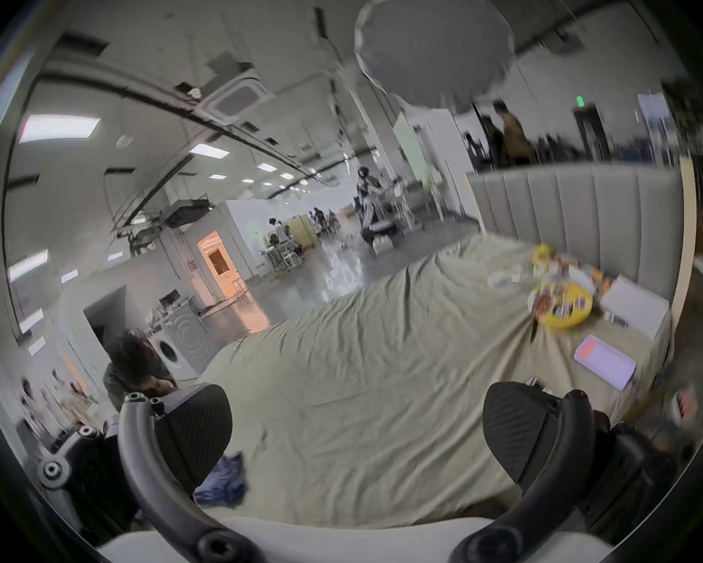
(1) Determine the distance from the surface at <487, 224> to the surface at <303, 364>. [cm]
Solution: 118.5 cm.
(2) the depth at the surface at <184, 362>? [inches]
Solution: 84.4 in.
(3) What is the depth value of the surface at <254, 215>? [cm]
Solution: 698.2 cm.
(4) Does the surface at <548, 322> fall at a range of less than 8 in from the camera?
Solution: Nope.
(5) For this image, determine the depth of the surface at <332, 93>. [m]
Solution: 5.284 m.
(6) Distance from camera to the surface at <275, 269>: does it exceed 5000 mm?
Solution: Yep.
